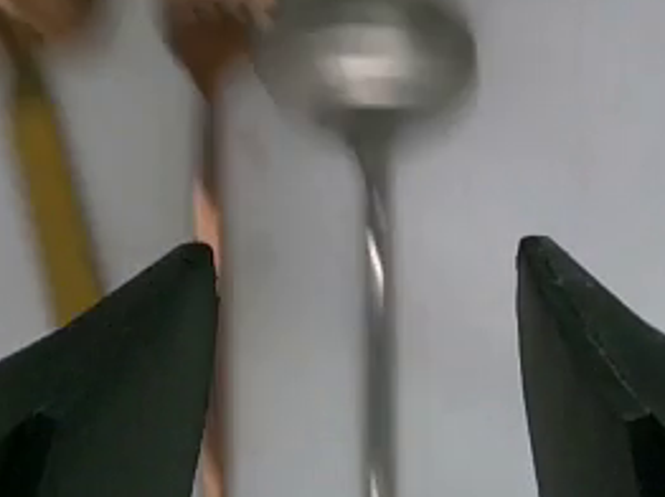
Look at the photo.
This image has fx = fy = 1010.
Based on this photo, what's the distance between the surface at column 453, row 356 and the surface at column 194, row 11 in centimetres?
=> 10.3 cm
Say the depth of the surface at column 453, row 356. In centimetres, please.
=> 24.9 cm
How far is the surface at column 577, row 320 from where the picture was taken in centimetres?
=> 10.5 cm
